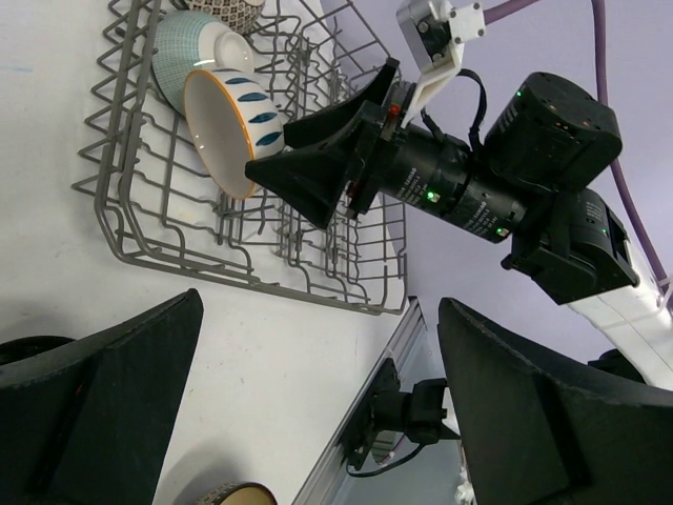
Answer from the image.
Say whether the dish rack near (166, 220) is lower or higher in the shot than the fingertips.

Higher.

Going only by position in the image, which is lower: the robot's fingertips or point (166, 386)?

Point (166, 386).

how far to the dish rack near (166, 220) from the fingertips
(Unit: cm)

29.7 cm.

